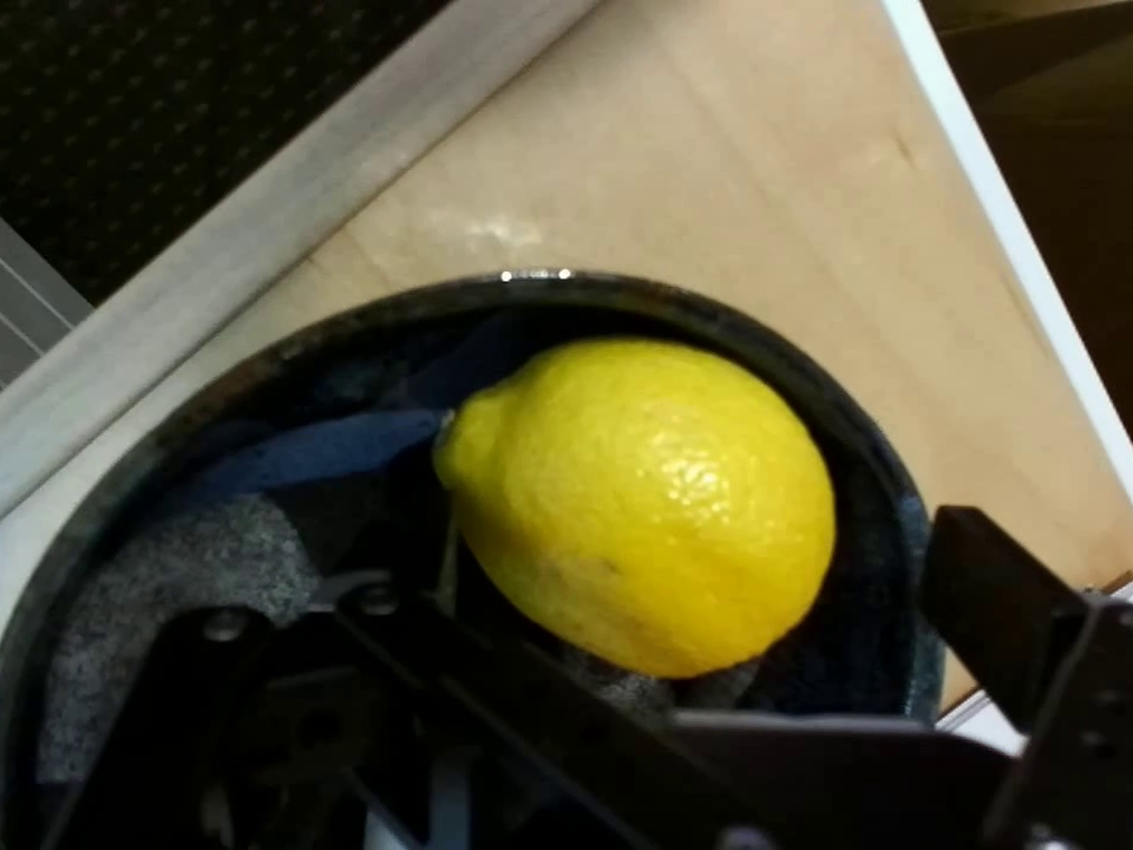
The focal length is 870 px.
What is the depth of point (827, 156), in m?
0.208
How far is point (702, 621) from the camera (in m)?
0.151
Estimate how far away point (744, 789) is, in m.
0.085
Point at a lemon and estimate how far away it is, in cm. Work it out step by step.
Location: (632, 470)
Endpoints: (549, 350), (745, 659)
Size in pixels = √((745 - 549)² + (659 - 350)²) = 366 px
True size ≈ 6.7 cm
Depth = focal length × true size / size in pixels = 870 × 6.7 / 366 = 15.9 cm
